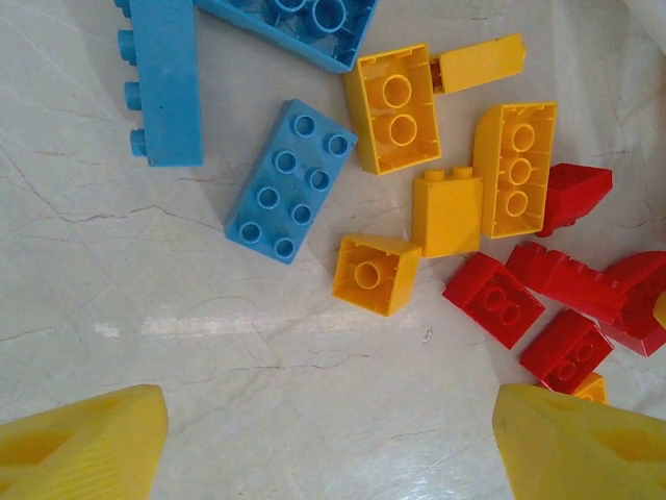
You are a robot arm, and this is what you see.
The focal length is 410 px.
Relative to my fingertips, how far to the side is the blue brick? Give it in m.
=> Left: 0.015m
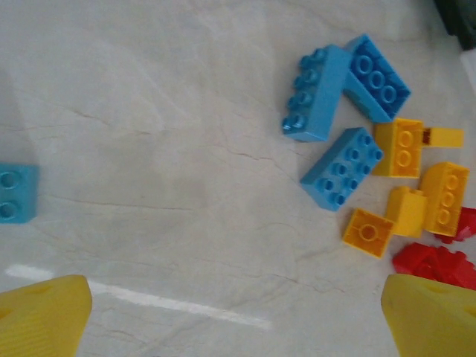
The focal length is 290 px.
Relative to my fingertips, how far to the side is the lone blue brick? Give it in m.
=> Left: 0.117m
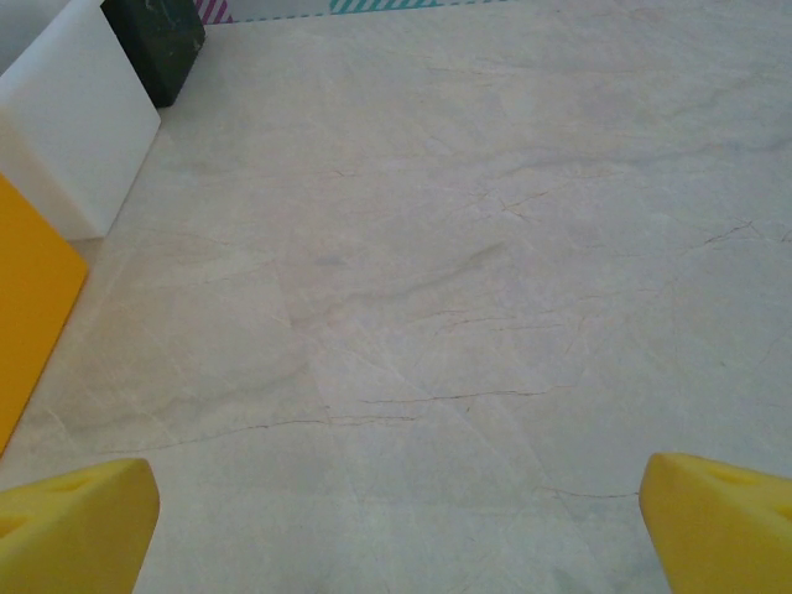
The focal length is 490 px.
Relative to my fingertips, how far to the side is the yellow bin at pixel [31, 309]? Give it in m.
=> Left: 0.144m
